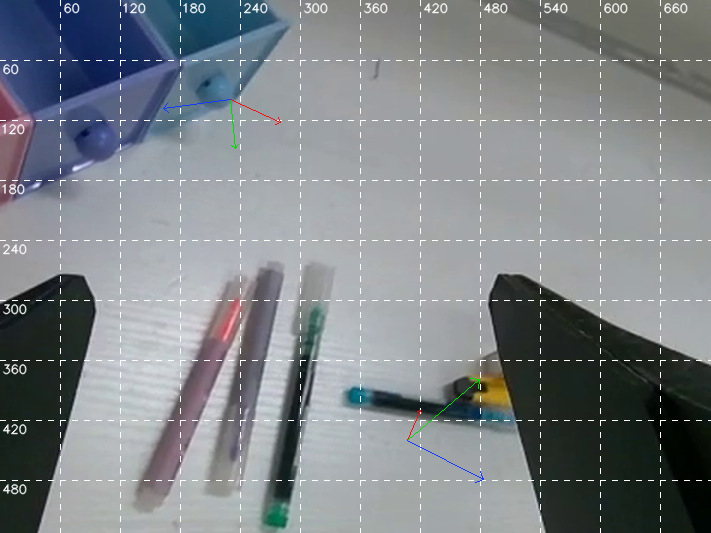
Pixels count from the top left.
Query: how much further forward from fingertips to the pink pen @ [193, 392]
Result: approx. 5.6 cm
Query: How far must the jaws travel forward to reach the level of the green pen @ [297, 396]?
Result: approx. 6.5 cm
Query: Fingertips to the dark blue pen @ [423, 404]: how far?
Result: approx. 25.4 cm
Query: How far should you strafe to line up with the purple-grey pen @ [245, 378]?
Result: left: 2.9 cm
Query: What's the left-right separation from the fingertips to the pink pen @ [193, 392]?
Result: left: 5.2 cm
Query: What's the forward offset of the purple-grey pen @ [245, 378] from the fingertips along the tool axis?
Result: approx. 6.8 cm
